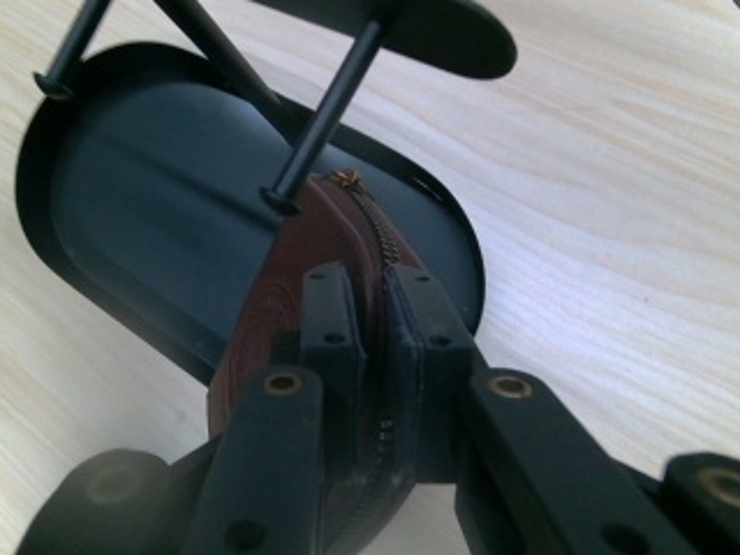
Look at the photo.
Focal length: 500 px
- From where this photo was taken, how far away is point column 45, row 193?
Options: 12 inches | 21 inches | 36 inches | 7 inches
- 12 inches
- Which is closest to the camera between point column 459, row 350 and point column 223, row 112?
Options: point column 459, row 350 | point column 223, row 112
- point column 459, row 350
- how far is point column 648, row 107 from point column 223, row 112 in real life
Options: 16 inches | 9 inches | 3 inches | 5 inches
- 9 inches
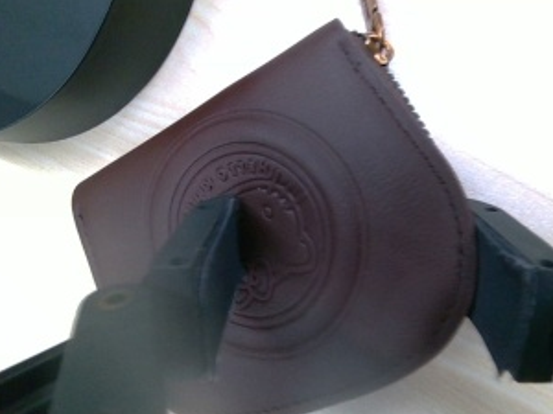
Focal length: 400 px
- From where this photo was taken, how far away is the pouch near column 314, row 249?
Options: 8 inches | 15 inches | 4 inches
- 4 inches
- Which is closest to the camera between point column 316, row 341 and point column 482, row 260?
Options: point column 482, row 260 | point column 316, row 341
- point column 482, row 260
- how far is point column 316, row 341 from point column 170, row 91 in real life
Options: 4 inches | 2 inches
- 4 inches
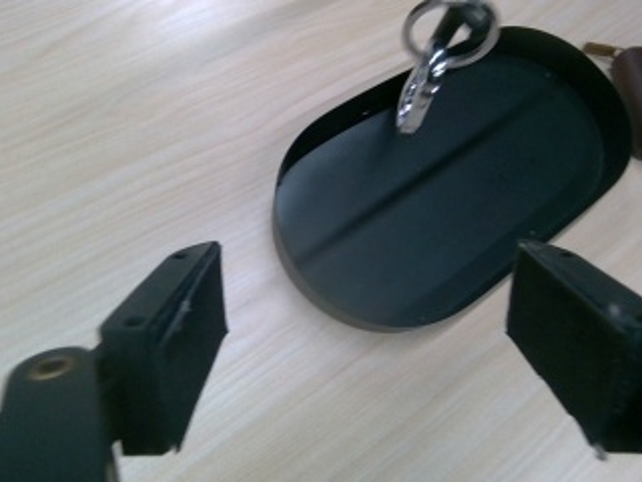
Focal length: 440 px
- From where this photo was taken, how far away is the silver key clip near column 438, row 55?
Options: 11 inches | 25 inches
- 11 inches
- Which is closest to the camera between point column 628, row 408 and point column 255, row 27?
Options: point column 255, row 27 | point column 628, row 408
- point column 628, row 408
- how far is point column 590, row 244 from the silver key clip near column 438, row 55 in real life
Options: 2 inches | 4 inches | 14 inches | 7 inches
- 7 inches
